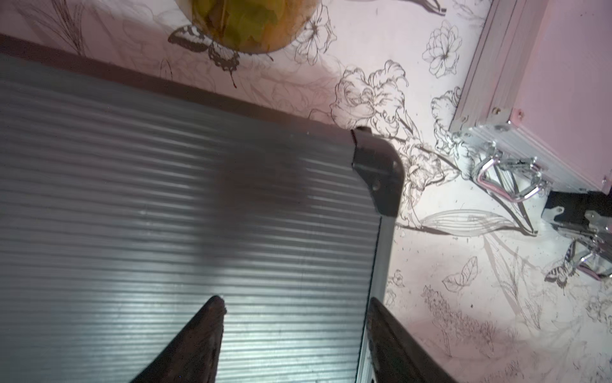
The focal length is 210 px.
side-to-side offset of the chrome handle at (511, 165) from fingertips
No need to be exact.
0.29 m right.
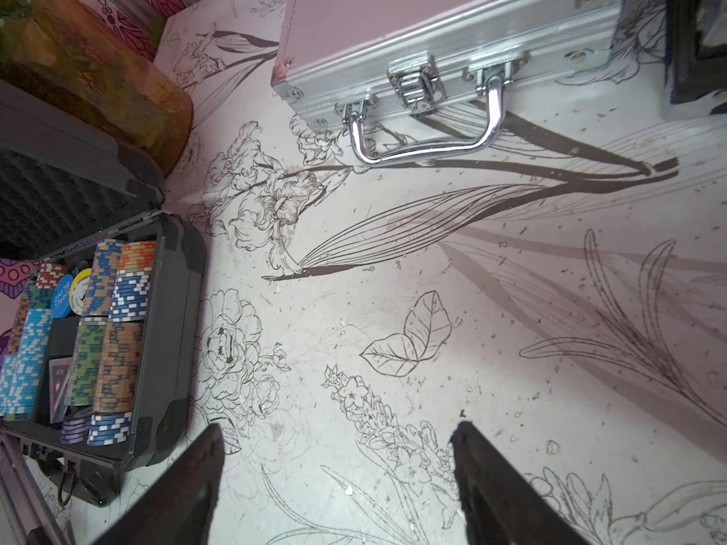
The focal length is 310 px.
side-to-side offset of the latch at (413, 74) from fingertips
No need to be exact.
0.05 m right.
